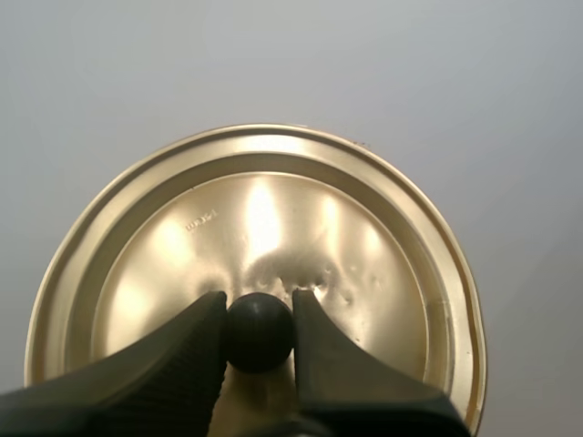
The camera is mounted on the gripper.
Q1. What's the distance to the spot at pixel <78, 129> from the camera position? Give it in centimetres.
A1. roughly 34.7 centimetres

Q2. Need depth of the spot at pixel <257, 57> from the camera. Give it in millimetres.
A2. roughly 366 millimetres

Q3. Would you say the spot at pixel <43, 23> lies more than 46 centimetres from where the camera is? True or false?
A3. false

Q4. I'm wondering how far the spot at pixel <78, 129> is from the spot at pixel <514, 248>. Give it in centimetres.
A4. roughly 48.8 centimetres

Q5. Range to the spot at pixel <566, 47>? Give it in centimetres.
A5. roughly 38.5 centimetres

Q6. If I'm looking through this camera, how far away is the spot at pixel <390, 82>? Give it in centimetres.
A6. roughly 37.2 centimetres

